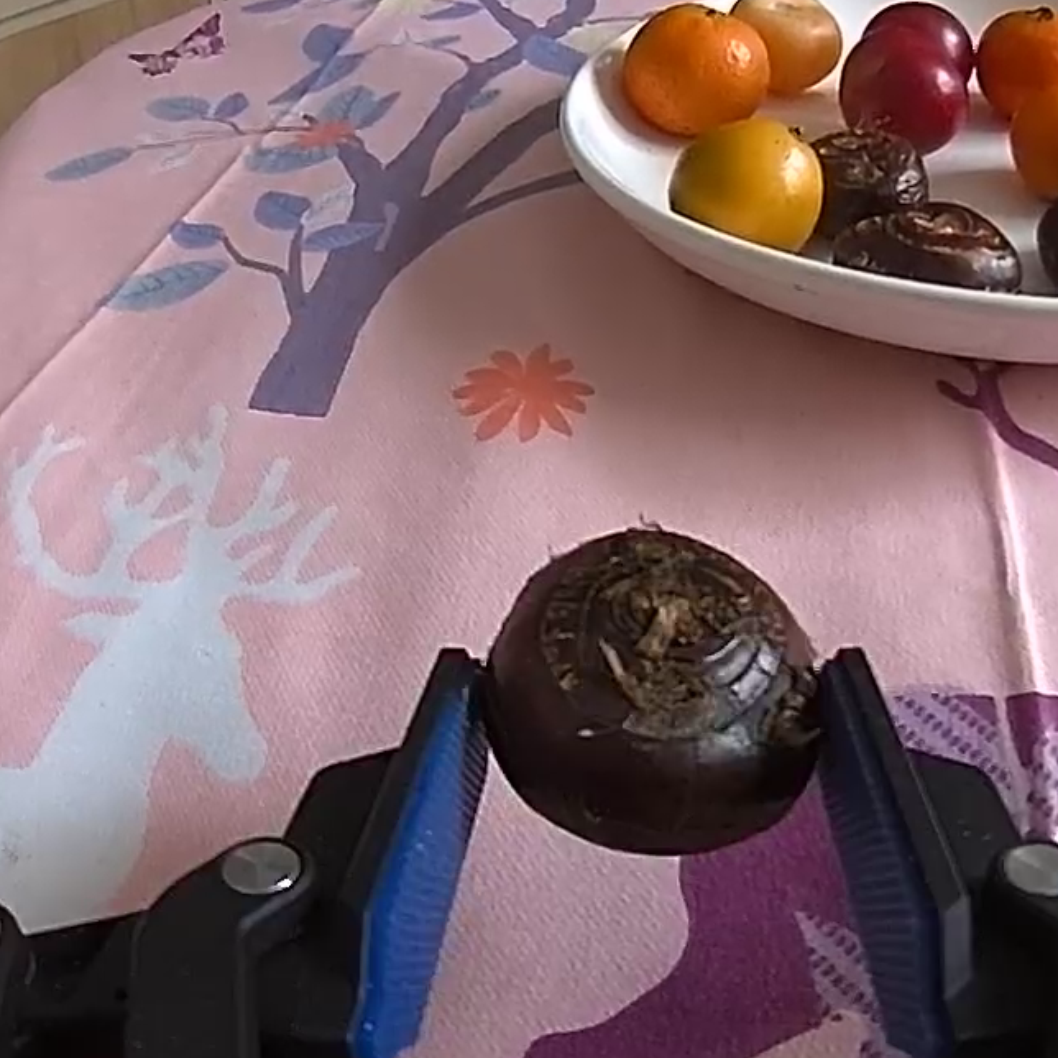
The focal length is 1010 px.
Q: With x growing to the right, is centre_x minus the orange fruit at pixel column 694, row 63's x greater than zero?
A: no
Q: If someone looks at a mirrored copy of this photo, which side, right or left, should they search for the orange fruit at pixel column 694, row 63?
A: left
